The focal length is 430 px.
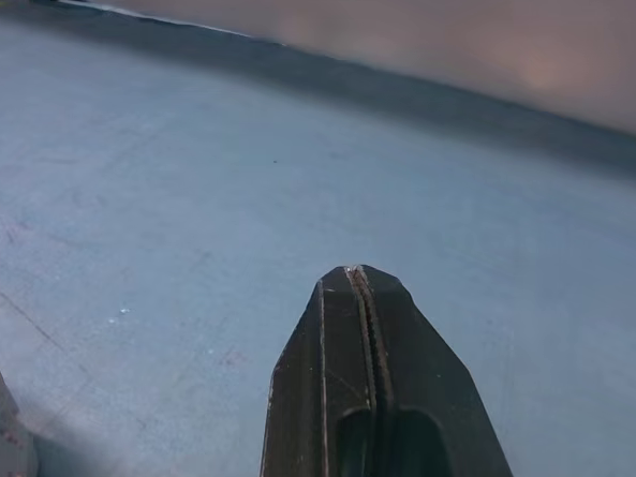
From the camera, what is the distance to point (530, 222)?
1.039 feet

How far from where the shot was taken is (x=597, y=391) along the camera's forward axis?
21.6cm

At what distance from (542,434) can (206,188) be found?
0.809 ft

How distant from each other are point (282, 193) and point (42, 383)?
0.609 ft

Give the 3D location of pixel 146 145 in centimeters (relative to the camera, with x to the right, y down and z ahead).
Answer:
(-14.2, -7.7, 34.3)

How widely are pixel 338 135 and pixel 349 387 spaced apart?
34.5 centimetres

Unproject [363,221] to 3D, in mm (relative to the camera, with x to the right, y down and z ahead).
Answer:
(31, -12, 296)

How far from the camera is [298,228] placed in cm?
28.2

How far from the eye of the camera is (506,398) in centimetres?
20.7

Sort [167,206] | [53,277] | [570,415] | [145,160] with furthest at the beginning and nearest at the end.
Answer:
[145,160], [167,206], [53,277], [570,415]

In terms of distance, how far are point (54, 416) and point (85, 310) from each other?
5.7 centimetres

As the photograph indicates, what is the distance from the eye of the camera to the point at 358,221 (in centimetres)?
29.5

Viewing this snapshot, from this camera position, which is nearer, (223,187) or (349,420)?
(349,420)

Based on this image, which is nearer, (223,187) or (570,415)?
(570,415)

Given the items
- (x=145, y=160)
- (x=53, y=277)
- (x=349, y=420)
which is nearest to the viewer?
(x=349, y=420)

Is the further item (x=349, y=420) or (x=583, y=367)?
(x=583, y=367)

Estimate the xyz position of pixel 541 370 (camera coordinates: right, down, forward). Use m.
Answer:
(0.114, 0.067, 0.221)

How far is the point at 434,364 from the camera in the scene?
0.068 meters

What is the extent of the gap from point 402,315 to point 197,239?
20.8 cm

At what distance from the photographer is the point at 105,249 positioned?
0.823ft

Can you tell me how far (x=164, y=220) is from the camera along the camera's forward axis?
27.5cm

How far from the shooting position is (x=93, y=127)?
0.360m
